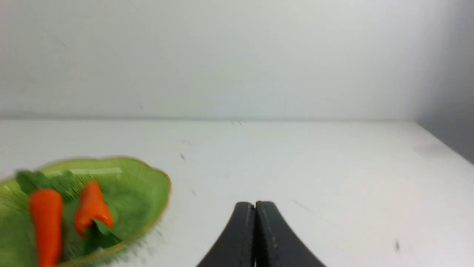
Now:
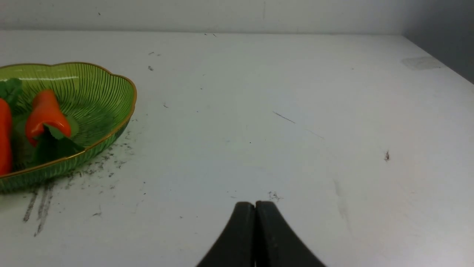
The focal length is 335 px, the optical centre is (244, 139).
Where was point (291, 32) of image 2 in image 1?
[309, 119]
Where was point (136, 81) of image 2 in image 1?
[170, 171]
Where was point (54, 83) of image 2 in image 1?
[100, 173]
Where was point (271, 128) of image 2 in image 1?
[290, 218]
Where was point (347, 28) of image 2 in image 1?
[361, 115]
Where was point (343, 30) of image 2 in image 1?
[357, 117]
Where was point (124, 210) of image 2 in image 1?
out of view
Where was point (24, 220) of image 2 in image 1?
out of view
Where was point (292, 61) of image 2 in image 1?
[310, 148]
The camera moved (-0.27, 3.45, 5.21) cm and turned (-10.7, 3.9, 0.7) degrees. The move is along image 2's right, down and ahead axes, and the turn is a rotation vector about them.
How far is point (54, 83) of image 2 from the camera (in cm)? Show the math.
Same point in image 1: (100, 173)
Lens distortion: small
Corrected for the turn = (100, 173) rotated by (10.7, -3.9, -0.7) degrees = (72, 112)
Disparity in y = 112 - 83 = 29 px
Pixels from centre = 112 - 139 = -27 px
Depth = (focal length * move down - pixels from centre * move ahead) / disparity = (335 * 3.45 - (-27) * 5.21) / 29 = (1155.75 - (-140.67)) / 29 = 1296.42 / 29 = 44.7 cm
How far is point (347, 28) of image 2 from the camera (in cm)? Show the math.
Same point in image 1: (361, 115)
Lens distortion: small
Corrected for the turn = (361, 115) rotated by (10.7, -3.9, -0.7) degrees = (338, 50)
Disparity in y = 50 - 28 = 22 px
Pixels from centre = 50 - 139 = -89 px
Depth = (focal length * move down - pixels from centre * move ahead) / disparity = (335 * 3.45 - (-89) * 5.21) / 22 = (1155.75 - (-463.69)) / 22 = 1619.44 / 22 = 73.6 cm
